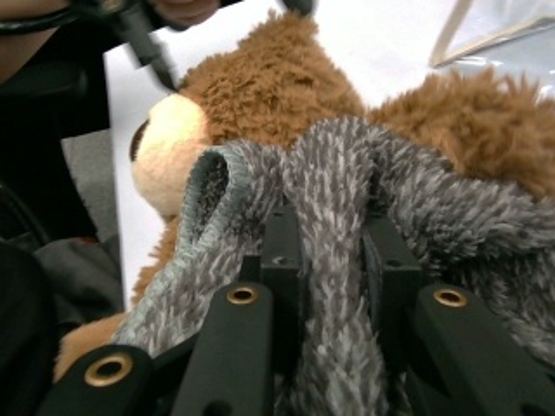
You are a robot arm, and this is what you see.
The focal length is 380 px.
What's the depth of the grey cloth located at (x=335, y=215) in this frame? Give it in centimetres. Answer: 9
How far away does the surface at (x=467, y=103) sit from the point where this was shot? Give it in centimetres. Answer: 11
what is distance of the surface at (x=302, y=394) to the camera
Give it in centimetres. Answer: 7
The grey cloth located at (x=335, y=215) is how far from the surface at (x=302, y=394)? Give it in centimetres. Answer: 4
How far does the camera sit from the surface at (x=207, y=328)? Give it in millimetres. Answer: 62
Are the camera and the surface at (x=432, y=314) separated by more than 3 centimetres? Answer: Yes.
